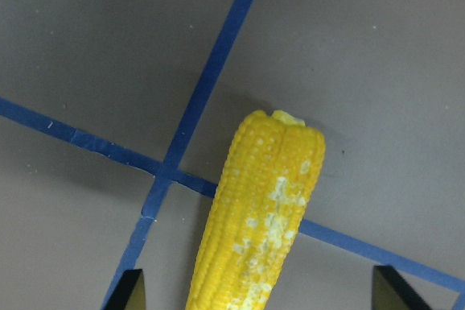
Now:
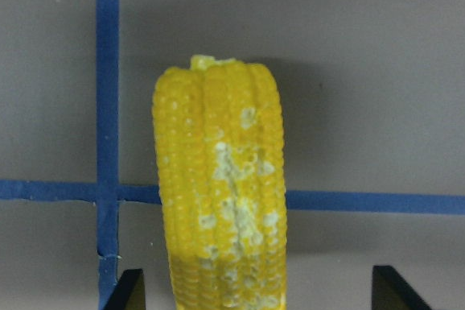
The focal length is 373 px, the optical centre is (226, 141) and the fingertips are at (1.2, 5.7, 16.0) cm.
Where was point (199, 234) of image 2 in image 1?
[242, 229]
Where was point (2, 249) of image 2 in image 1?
[69, 184]
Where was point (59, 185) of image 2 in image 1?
[133, 154]
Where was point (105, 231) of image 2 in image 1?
[153, 199]
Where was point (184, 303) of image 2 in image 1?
[208, 270]
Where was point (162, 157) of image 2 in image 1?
[234, 169]
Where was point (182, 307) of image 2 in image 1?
[204, 272]
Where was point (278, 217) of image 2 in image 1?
[293, 235]
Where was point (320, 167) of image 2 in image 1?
[319, 205]
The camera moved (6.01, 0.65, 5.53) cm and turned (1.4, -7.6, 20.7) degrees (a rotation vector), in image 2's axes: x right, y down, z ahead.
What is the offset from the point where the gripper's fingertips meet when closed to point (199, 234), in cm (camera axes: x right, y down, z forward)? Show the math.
Same point in image 1: (242, 229)
Lens distortion: small
Corrected for the turn = (242, 229) rotated by (-1.4, 7.6, -20.7) degrees = (324, 220)
Shift in x = 324 - 199 = 125 px
Pixels from centre = 324 - 226 = 98 px
Depth = (focal length * move right - pixels from centre * move ahead) / shift = (373 * 6.01 - 98 * 5.53) / 125 = (2241.73 - 541.94) / 125 = 1699.79 / 125 = 13.6 cm
Right of the camera = (x - centre x) * depth / focal length = (199 - 226) * 13.6 / 373 = -1.0 cm
Down from the camera = (y - centre y) * depth / focal length = (234 - 141) * 13.6 / 373 = 3.4 cm
Offset = (right, down, depth) - fingertips = (-1.0, 3.4, 13.6) - (1.2, 5.7, 16.0) = (-2.2, -2.3, -2.4) cm
Would closing now pinch that exact spot? no
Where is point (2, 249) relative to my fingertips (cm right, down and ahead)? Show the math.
Same point in image 1: (69, 184)
Lens distortion: small
Corrected for the turn = (69, 184) rotated by (-1.4, 7.6, -20.7) degrees = (148, 233)
Shift in x = 148 - 2 = 146 px
Pixels from centre = 148 - 226 = -78 px
Depth = (focal length * move right - pixels from centre * move ahead) / shift = (373 * 6.01 - (-78) * 5.53) / 146 = (2241.73 - (-431.34)) / 146 = 2673.07 / 146 = 18.3 cm
Right of the camera = (x - centre x) * depth / focal length = (2 - 226) * 18.3 / 373 = -11.0 cm
Down from the camera = (y - centre y) * depth / focal length = (249 - 141) * 18.3 / 373 = 5.3 cm
Offset = (right, down, depth) - fingertips = (-11.0, 5.3, 18.3) - (1.2, 5.7, 16.0) = (-12.2, -0.4, 2.3) cm
Would closing now pinch that exact spot? no
